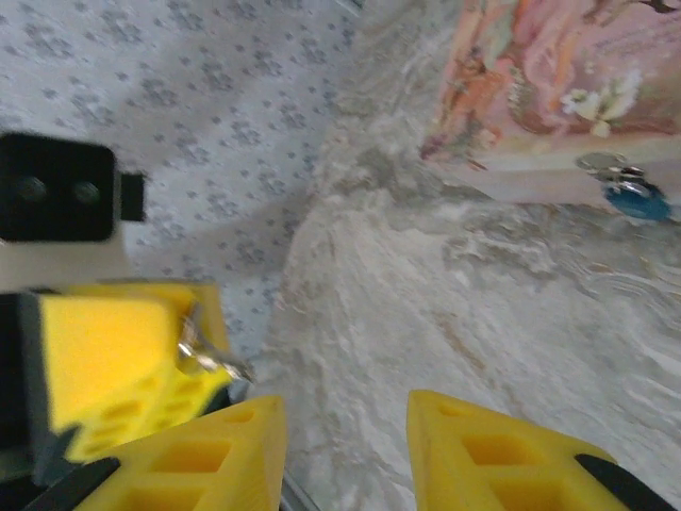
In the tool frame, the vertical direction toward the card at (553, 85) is up.
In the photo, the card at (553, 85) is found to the right of the gripper.
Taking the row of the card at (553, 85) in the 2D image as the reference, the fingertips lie below it.
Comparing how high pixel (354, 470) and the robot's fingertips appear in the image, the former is lower.
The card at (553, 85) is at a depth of 22.1 cm.
